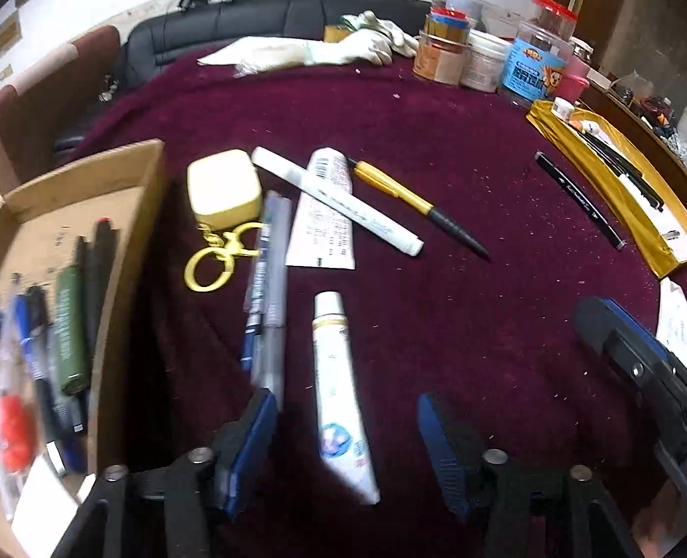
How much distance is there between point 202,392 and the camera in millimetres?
129

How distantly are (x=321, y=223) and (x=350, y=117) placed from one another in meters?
0.175

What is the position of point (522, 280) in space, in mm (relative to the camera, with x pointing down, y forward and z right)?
(-2, 191, 125)

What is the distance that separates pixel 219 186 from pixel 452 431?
0.641ft

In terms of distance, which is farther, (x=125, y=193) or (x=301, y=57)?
(x=301, y=57)

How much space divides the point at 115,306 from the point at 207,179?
114 millimetres

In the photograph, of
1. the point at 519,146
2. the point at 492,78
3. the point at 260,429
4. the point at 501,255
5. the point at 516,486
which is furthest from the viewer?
the point at 492,78

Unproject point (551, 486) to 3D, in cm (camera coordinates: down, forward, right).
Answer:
(5.3, 5.4, 5.6)

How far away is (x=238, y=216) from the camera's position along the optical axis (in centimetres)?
19.0

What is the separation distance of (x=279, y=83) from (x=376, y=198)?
10.72 inches

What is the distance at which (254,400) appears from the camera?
100 mm

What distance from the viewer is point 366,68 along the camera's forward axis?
1.345 ft

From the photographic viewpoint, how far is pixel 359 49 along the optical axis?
39.8 cm

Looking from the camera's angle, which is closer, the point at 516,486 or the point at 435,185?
the point at 516,486

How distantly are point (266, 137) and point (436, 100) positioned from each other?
0.246 meters

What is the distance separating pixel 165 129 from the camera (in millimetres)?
277

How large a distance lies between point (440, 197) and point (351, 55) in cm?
34.9

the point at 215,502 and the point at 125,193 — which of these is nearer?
the point at 215,502

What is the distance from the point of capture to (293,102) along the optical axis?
0.315m

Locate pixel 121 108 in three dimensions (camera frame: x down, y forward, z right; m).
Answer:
(-0.258, 0.307, -0.317)

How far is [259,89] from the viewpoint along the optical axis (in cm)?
33.9

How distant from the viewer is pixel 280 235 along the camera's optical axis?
0.602 ft

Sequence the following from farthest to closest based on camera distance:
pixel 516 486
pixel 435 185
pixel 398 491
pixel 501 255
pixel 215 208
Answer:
pixel 435 185
pixel 501 255
pixel 215 208
pixel 398 491
pixel 516 486
